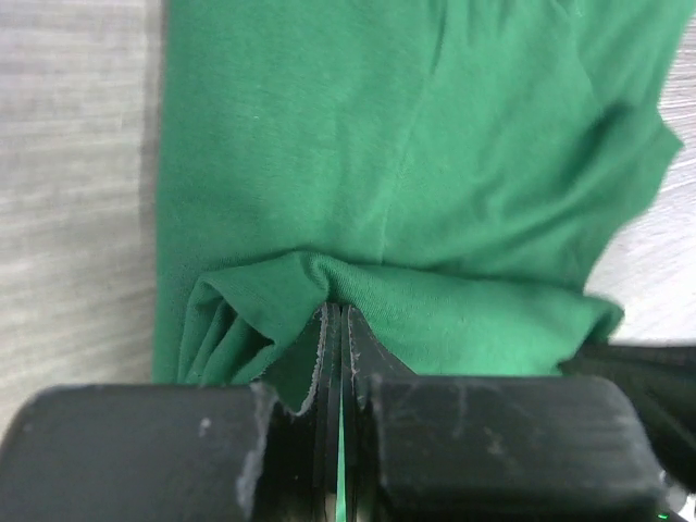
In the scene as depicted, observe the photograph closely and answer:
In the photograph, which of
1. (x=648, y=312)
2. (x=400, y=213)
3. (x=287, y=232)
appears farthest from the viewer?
(x=648, y=312)

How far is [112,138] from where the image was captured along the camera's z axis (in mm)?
113

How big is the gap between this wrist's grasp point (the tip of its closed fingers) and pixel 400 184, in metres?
0.056

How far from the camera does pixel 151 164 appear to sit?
0.394 ft

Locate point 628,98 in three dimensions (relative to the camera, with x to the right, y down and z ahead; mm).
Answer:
(141, -83, 214)

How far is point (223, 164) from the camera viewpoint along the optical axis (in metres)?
0.129

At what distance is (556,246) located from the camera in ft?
0.708

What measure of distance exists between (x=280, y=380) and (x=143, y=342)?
71 millimetres

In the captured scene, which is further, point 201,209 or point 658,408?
point 658,408

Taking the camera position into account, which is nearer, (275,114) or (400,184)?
(275,114)

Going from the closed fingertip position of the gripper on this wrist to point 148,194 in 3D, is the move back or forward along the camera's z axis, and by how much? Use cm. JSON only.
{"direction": "back", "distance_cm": 2.8}

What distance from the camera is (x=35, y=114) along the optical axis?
0.104m

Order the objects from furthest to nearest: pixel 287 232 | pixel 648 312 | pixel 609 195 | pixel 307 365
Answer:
pixel 648 312, pixel 609 195, pixel 287 232, pixel 307 365

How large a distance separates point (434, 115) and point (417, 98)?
0.040ft

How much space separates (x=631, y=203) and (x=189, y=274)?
9.12 inches

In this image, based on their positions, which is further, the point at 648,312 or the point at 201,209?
the point at 648,312

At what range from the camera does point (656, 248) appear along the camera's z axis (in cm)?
29.2

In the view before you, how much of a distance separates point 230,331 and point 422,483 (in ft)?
0.377

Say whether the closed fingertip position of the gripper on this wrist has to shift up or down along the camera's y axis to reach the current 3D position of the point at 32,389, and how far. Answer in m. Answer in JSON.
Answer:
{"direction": "down", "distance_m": 0.018}

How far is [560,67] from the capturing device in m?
0.184

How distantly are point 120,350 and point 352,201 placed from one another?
90 millimetres

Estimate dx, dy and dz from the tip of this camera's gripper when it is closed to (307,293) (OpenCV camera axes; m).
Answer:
(-0.011, -0.008, -0.006)

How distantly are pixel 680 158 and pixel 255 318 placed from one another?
0.957ft

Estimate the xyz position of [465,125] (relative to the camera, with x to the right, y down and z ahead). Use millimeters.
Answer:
(47, -55, 170)

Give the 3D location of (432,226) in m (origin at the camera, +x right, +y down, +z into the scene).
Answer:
(0.035, -0.015, 0.177)

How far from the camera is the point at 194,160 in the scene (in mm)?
124

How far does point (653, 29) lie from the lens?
204 millimetres
